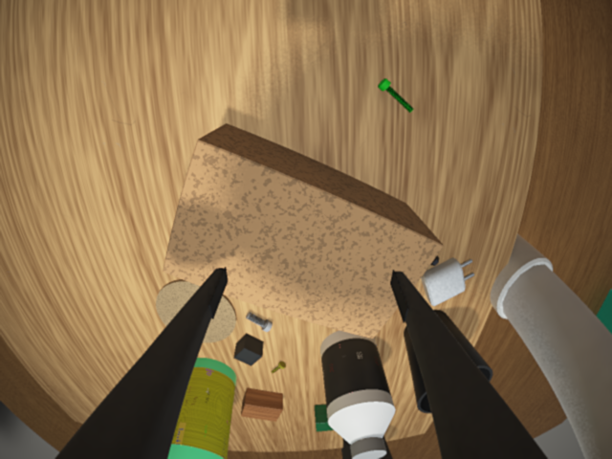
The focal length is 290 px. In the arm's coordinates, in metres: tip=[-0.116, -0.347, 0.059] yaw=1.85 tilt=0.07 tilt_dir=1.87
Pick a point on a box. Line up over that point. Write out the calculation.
Box: at (294, 233)
Going straight down, the gripper lands at: (306, 251)
Gap right in the picture ~ -0.007 m
Gap up in the picture ~ 0.011 m
Picture right, in the arm's axes = (cos(yaw), sin(yaw)) = (cos(1.85), sin(1.85)) = (-0.276, 0.961)
Picture up, in the arm's axes = (-sin(yaw), cos(yaw)) = (-0.961, -0.276)
Move = gap right * picture right + gap up * picture up = -0.007 * (-0.276, 0.961) + 0.011 * (-0.961, -0.276) = (-0.009, -0.010) m
New position = tip + move = (-0.116, -0.347) + (-0.009, -0.010) = (-0.125, -0.357) m
Length of the move = sqrt((-0.009)**2 + (-0.010)**2) = 0.013 m
Lined up to begin with (within 0.02 m)? 0.013 < 0.02, so yes
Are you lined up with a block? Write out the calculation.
Block: at (249, 349)
Going straight down, the gripper lands at: (306, 251)
Gap right in the picture ~ -0.055 m
Gap up in the picture ~ -0.148 m
Picture right, in the arm's axes = (cos(yaw), sin(yaw)) = (cos(1.85), sin(1.85)) = (-0.276, 0.961)
Picture up, in the arm's axes = (-sin(yaw), cos(yaw)) = (-0.961, -0.276)
Move = gap right * picture right + gap up * picture up = -0.055 * (-0.276, 0.961) + (-0.148) * (-0.961, -0.276) = (0.157, -0.012) m
New position = tip + move = (-0.116, -0.347) + (0.157, -0.012) = (0.041, -0.359) m
Length of the move = sqrt(0.157**2 + (-0.012)**2) = 0.157 m
Lined up (within 0.02 m)? 0.157 >= 0.02, so no
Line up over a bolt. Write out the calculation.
Bolt: at (394, 94)
Going straight down, the gripper lands at: (306, 251)
Gap right in the picture ~ 0.066 m
Gap up in the picture ~ 0.088 m
Picture right, in the arm's axes = (cos(yaw), sin(yaw)) = (cos(1.85), sin(1.85)) = (-0.276, 0.961)
Picture up, in the arm's axes = (-sin(yaw), cos(yaw)) = (-0.961, -0.276)
Move = gap right * picture right + gap up * picture up = 0.066 * (-0.276, 0.961) + 0.088 * (-0.961, -0.276) = (-0.103, 0.039) m
New position = tip + move = (-0.116, -0.347) + (-0.103, 0.039) = (-0.219, -0.308) m
Length of the move = sqrt((-0.103)**2 + 0.039**2) = 0.110 m
Lined up to begin with (within 0.02 m)? 0.110 >= 0.02, so no
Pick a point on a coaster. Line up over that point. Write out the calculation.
Coaster: at (180, 295)
Going straight down, the gripper lands at: (306, 251)
Gap right in the picture ~ -0.119 m
Gap up in the picture ~ -0.090 m
Picture right, in the arm's axes = (cos(yaw), sin(yaw)) = (cos(1.85), sin(1.85)) = (-0.276, 0.961)
Picture up, in the arm's axes = (-sin(yaw), cos(yaw)) = (-0.961, -0.276)
Move = gap right * picture right + gap up * picture up = -0.119 * (-0.276, 0.961) + (-0.090) * (-0.961, -0.276) = (0.119, -0.090) m
New position = tip + move = (-0.116, -0.347) + (0.119, -0.090) = (0.003, -0.437) m
Length of the move = sqrt(0.119**2 + (-0.090)**2) = 0.149 m
Lined up to begin with (within 0.02 m)? 0.149 >= 0.02, so no
